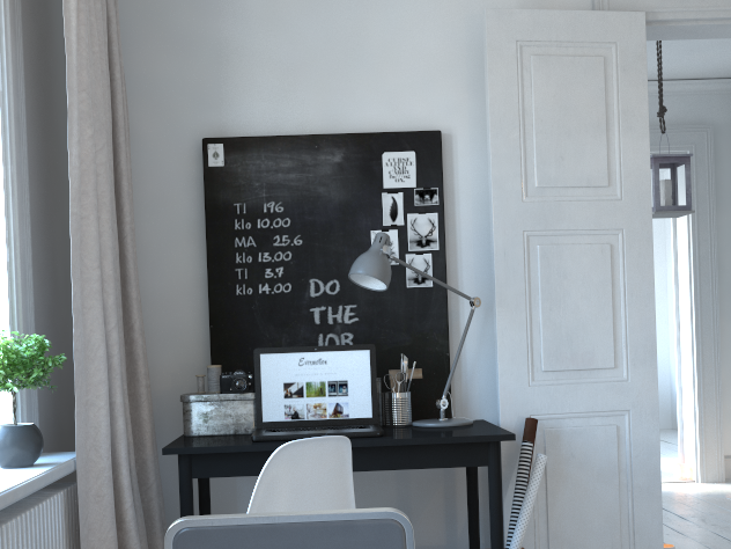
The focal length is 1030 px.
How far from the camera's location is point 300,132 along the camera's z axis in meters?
4.17

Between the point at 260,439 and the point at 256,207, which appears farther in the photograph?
the point at 256,207

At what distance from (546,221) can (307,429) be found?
1261 mm

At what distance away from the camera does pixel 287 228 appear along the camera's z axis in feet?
13.4

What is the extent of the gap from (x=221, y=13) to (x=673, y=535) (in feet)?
11.4

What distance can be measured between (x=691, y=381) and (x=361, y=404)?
4.24 metres

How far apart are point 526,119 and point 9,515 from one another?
8.01 ft

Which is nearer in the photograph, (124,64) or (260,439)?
(260,439)

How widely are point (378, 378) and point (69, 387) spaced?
1192 mm

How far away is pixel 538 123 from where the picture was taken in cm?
407

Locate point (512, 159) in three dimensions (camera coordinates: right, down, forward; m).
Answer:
(0.57, -0.44, 4.04)

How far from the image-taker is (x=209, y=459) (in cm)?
336

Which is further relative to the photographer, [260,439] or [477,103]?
[477,103]

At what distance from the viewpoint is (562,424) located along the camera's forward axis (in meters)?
4.01

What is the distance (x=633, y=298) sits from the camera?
4101 millimetres

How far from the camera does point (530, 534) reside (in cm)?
395

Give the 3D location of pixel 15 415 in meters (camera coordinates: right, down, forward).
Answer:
(-1.03, 0.41, 2.99)

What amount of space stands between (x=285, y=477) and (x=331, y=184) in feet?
5.30

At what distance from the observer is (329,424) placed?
372 centimetres

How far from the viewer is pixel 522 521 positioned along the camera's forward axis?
3.68m

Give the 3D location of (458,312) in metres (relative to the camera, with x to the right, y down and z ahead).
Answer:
(0.38, 0.15, 4.16)
